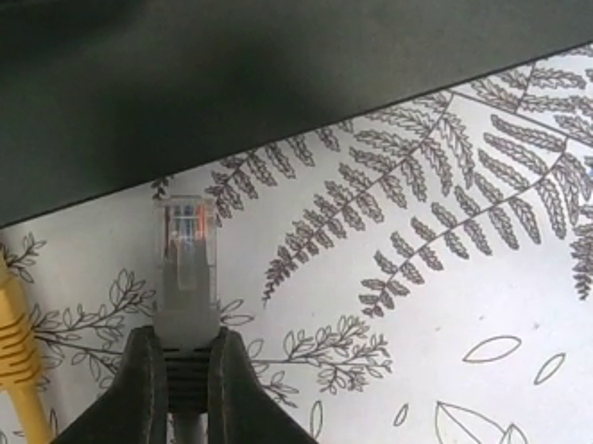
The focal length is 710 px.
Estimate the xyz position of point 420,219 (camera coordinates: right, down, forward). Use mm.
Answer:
(25, 0, 152)

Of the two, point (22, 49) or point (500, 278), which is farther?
point (500, 278)

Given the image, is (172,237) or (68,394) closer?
(172,237)

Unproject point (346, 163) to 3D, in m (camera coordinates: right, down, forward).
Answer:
(0.010, -0.012, 0.149)

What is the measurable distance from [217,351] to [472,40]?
0.07 meters

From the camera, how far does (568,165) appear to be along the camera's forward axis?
152 mm

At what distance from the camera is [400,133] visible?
14.8cm

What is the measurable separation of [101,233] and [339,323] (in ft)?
0.18

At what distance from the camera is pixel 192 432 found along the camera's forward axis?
5.34 inches

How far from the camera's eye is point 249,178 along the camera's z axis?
14.8 cm

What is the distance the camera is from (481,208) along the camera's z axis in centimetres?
15.3

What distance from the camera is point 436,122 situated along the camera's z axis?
0.15m

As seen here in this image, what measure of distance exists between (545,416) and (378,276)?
0.165ft

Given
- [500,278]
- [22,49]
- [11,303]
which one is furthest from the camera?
[500,278]

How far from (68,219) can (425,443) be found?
0.09 m

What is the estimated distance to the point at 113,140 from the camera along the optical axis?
120 millimetres

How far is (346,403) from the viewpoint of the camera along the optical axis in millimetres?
159

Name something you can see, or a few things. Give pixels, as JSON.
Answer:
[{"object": "clear plug", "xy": [189, 249]}]
